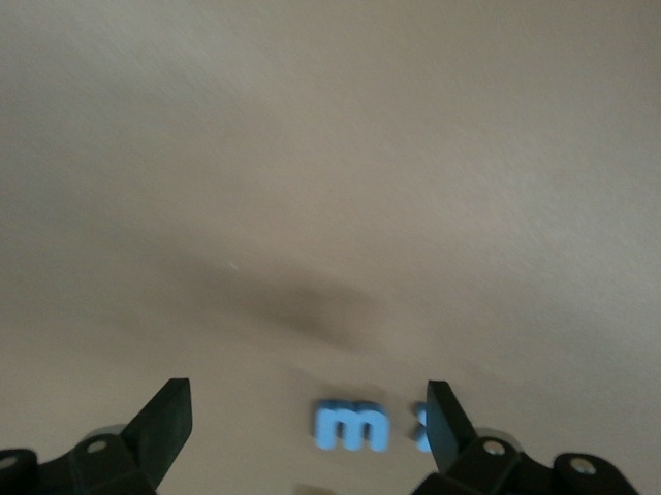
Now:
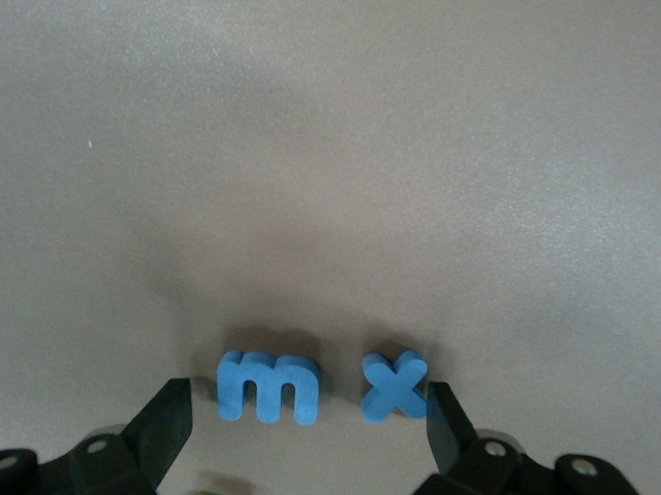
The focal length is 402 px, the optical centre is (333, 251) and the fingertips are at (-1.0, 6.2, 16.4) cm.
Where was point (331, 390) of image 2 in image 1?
[396, 427]
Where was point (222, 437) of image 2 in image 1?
[318, 461]
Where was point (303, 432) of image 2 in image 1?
[375, 456]
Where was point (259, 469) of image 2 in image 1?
[343, 484]
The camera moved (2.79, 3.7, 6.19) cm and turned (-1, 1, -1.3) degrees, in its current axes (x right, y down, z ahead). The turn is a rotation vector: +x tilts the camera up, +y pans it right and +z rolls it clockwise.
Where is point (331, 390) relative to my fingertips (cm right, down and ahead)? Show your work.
Same point in image 1: (396, 427)
Lens distortion: small
Without the rotation = (396, 427) rotated by (1, -1, 1.3) degrees = (385, 420)
Parallax in x = 385 - 331 = 54 px
Pixels from centre = 385 - 333 = 52 px
Depth = (focal length × move right - pixels from centre × move ahead) / parallax = (402 × 2.79 - 52 × 6.19) / 54 = (1121.58 - 321.88) / 54 = 799.7 / 54 = 14.8 cm
Right of the camera = (x - centre x) × depth / focal length = (331 - 333) × 14.8 / 402 = -0.1 cm
Down from the camera = (y - centre y) × depth / focal length = (390 - 251) × 14.8 / 402 = 5.1 cm
Offset = (right, down, depth) - fingertips = (-0.1, 5.1, 14.8) - (-1.0, 6.2, 16.4) = (0.9, -1.1, -1.6) cm
If I closed now, would that point be between the fingertips? maybe
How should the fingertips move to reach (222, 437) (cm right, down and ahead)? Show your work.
Same point in image 1: (318, 461)
Lens distortion: small
Without the rotation = (318, 461) rotated by (1, -1, 1.3) degrees = (306, 452)
Parallax in x = 306 - 222 = 84 px
Pixels from centre = 306 - 333 = -27 px
Depth = (focal length × move right - pixels from centre × move ahead) / parallax = (402 × 2.79 - (-27) × 6.19) / 84 = (1121.58 - (-167.13)) / 84 = 1288.71 / 84 = 15.3 cm
Right of the camera = (x - centre x) × depth / focal length = (222 - 333) × 15.3 / 402 = -4.2 cm
Down from the camera = (y - centre y) × depth / focal length = (437 - 251) × 15.3 / 402 = 7.1 cm
Offset = (right, down, depth) - fingertips = (-4.2, 7.1, 15.3) - (-1.0, 6.2, 16.4) = (-3.2, 0.9, -1.1) cm
If I closed now, would that point be between the fingertips? maybe
